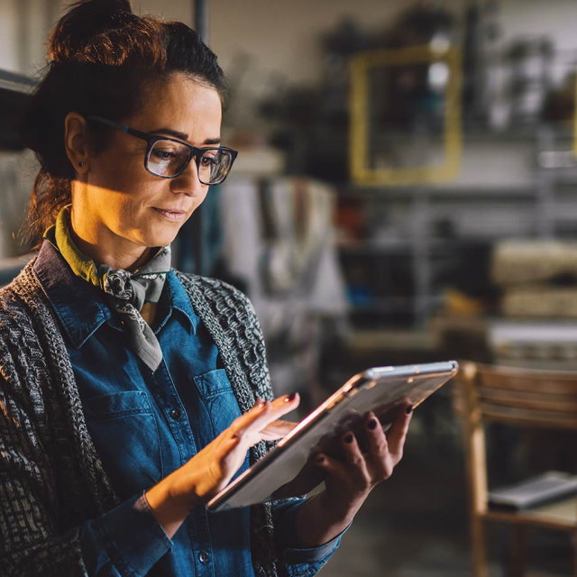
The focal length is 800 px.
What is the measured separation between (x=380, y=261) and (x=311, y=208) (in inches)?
83.9

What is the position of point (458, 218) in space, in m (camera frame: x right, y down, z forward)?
(1.58, -0.65, 7.41)

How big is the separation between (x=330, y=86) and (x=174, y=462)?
266 inches

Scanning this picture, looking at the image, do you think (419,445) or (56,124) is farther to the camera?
(419,445)

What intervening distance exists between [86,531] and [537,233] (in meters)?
6.72

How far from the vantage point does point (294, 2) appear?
304 inches

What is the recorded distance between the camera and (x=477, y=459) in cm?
233

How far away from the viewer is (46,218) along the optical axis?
3.35 ft

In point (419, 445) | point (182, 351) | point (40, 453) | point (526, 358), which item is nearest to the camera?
point (40, 453)

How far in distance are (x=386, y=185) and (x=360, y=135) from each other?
509mm

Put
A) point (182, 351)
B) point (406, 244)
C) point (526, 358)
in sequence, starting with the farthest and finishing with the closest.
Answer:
point (406, 244) → point (526, 358) → point (182, 351)

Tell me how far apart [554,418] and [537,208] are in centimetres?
518

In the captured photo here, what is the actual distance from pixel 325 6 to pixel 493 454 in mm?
5273

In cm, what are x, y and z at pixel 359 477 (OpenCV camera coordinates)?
(8, 21, 88)

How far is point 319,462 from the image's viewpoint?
87 centimetres

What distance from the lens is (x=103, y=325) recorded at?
92 cm

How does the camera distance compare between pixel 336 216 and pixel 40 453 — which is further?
pixel 336 216

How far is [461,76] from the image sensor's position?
23.4 ft

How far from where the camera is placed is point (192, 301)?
104 centimetres

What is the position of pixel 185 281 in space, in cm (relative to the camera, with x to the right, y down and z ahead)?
(-14, -1, 107)

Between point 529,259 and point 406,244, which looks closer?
point 529,259

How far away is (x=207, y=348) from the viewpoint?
3.34 feet

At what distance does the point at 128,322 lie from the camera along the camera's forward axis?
926 millimetres
